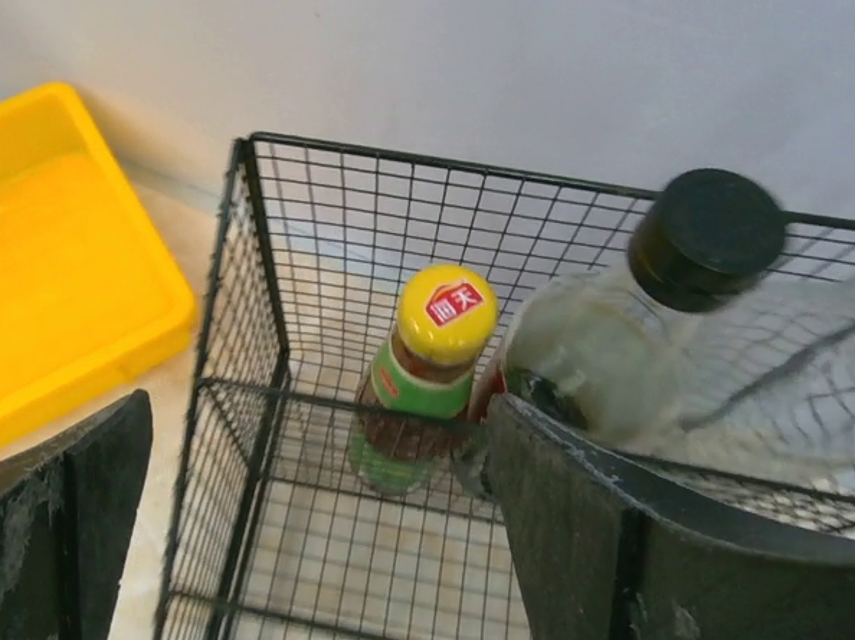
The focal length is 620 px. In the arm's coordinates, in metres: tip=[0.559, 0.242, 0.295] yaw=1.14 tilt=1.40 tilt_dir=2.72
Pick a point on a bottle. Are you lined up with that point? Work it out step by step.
Bottle: at (422, 367)
Where the gripper would land if it went straight down: (326, 573)
Gap right in the image ≈ 0.035 m
Gap up in the image ≈ 0.039 m
Image right, in the arm's axes = (cos(yaw), sin(yaw)) = (cos(1.14), sin(1.14)) = (0.418, 0.909)
Image up, in the arm's axes = (-sin(yaw), cos(yaw)) = (-0.909, 0.418)
Move = gap right · image right + gap up · image up = 0.035 · (0.418, 0.909) + 0.039 · (-0.909, 0.418) = (-0.021, 0.048) m
Goal = tip + move = (0.559, 0.242) + (-0.021, 0.048) = (0.538, 0.290) m
Distance to move = √((-0.021)² + 0.048²) = 0.052 m
Lined up (within 0.02 m)? 0.052 ≥ 0.02, so no
